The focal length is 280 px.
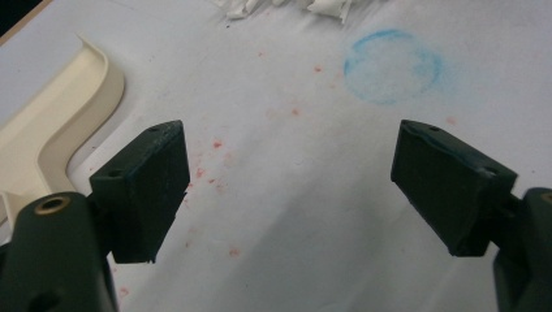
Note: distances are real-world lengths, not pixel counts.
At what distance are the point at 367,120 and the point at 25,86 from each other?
299mm

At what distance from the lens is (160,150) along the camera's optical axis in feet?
0.281

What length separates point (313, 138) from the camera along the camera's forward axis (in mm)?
138

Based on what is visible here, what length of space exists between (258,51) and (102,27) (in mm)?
178

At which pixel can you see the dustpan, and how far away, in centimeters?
[44, 122], 21.4 centimeters

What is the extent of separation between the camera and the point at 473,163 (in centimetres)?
6.9

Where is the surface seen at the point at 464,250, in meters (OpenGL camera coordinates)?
(0.049, -0.024, -0.073)

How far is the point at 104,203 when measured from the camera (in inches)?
2.76

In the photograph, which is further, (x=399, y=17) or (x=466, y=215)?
(x=399, y=17)

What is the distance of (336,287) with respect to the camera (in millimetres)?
106

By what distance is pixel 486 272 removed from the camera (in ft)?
0.309

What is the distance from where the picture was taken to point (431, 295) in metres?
0.096

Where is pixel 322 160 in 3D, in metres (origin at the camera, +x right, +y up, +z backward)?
(0.021, -0.002, -0.131)

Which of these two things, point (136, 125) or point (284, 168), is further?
point (136, 125)

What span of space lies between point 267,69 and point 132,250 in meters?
0.125

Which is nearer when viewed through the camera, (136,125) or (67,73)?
(136,125)

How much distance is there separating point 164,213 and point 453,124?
0.391ft

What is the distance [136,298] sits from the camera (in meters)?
0.128
